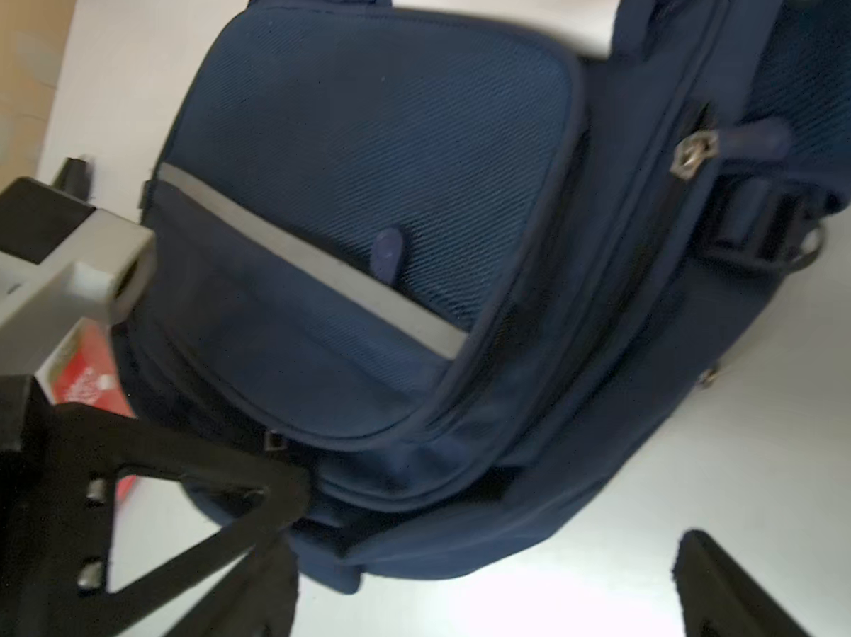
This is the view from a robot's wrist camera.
If the pocket at pixel (380,116) is towed to the right on screen, is it being pulled toward the small metal zip slider at pixel (690,154)?
A: no B: yes
B
Spin the picture half a turn in its own plane. Which side of the pocket at pixel (380,116) is the small metal zip slider at pixel (690,154) on then, left or right?
A: right B: left
B
